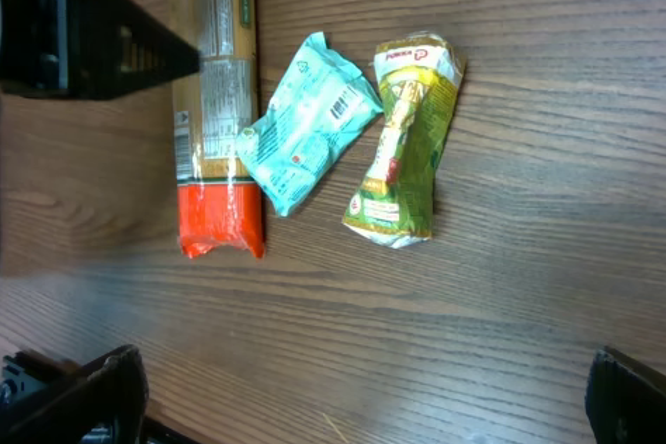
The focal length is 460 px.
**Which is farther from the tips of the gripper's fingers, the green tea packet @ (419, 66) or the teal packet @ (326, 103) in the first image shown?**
The teal packet.

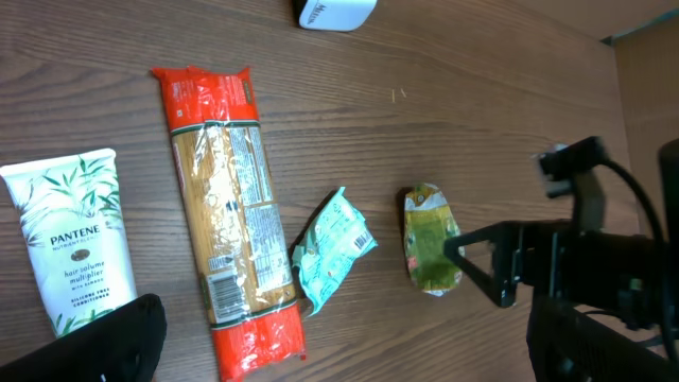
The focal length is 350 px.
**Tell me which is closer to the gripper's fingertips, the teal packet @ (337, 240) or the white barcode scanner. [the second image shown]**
The teal packet.

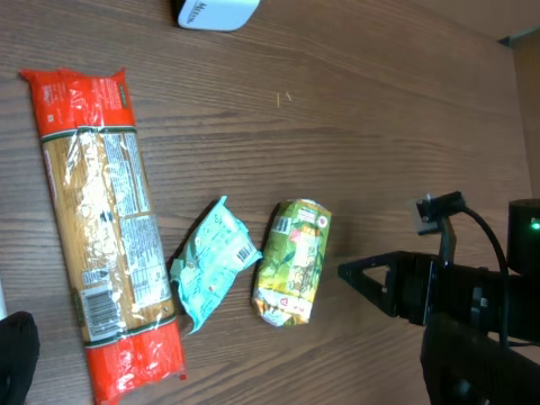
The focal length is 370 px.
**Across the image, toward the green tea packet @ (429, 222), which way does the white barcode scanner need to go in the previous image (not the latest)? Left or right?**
Right.

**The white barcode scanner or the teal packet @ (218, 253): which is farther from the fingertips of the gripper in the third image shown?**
The white barcode scanner.

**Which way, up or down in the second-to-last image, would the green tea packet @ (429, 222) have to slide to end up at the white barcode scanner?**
Up.

